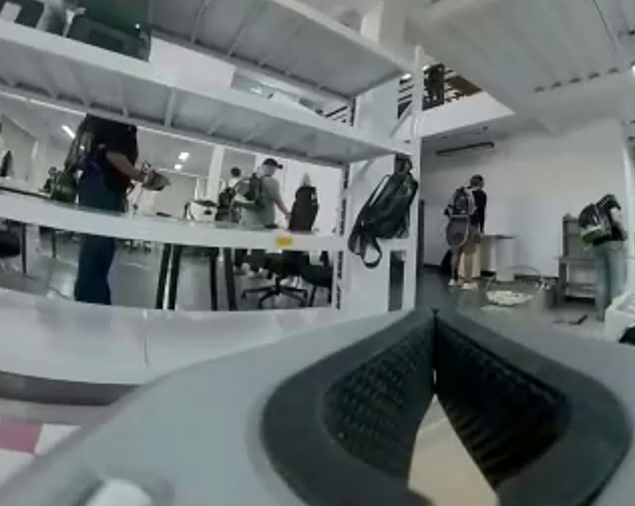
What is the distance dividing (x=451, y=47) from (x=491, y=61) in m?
0.754

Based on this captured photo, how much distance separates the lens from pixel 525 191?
4.100m

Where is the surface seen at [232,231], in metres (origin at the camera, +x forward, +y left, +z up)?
(1.010, 0.269, 0.060)

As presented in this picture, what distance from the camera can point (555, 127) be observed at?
3387 mm

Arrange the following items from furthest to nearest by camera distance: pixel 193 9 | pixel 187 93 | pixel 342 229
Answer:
pixel 342 229
pixel 193 9
pixel 187 93

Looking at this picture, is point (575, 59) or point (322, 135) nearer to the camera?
point (322, 135)

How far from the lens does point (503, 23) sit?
5.926 ft

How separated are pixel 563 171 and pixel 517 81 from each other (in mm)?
1889

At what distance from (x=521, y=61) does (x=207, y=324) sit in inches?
142.73

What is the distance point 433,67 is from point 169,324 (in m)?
5.450

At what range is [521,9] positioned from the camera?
5.117 feet

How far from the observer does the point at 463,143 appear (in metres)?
4.878

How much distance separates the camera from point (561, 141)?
3489mm

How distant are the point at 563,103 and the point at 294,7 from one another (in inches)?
148.48

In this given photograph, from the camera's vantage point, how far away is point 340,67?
1.419m

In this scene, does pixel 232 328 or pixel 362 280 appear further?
pixel 362 280

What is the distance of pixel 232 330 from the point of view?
1.420m

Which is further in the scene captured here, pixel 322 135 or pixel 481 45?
pixel 481 45

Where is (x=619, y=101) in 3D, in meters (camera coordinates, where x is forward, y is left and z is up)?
(2.406, -4.119, 1.916)

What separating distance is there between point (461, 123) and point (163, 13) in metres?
4.416

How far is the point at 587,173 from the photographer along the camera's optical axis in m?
3.216

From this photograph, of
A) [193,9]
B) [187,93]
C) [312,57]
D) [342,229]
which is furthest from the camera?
[342,229]

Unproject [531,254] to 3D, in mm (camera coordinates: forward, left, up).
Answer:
(4127, -3355, -201)
